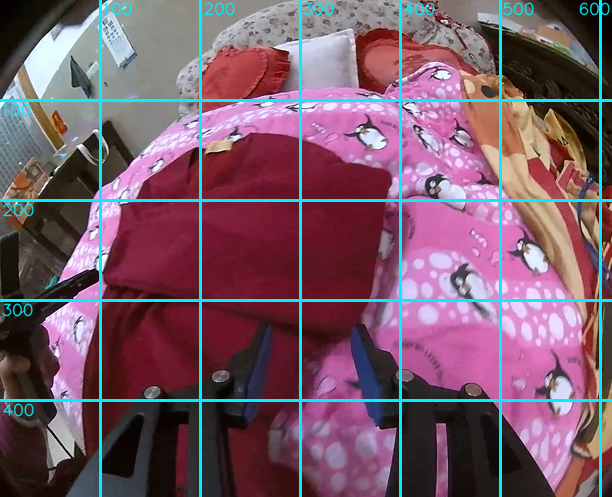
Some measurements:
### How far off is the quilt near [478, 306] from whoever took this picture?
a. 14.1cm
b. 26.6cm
a

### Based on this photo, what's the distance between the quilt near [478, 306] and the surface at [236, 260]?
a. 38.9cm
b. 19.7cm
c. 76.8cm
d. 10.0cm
b

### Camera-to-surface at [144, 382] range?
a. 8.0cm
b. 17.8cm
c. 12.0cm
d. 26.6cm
b

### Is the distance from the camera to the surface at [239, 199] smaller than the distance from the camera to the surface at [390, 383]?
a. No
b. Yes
a

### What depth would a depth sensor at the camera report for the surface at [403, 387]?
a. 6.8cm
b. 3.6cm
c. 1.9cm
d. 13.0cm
a

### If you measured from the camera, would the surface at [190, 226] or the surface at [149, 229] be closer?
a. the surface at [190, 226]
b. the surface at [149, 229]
a

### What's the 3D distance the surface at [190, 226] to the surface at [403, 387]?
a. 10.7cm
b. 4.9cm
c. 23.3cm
c

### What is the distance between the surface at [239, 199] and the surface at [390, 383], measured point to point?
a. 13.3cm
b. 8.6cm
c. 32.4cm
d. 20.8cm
d

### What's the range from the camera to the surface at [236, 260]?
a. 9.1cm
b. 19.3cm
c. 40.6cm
b

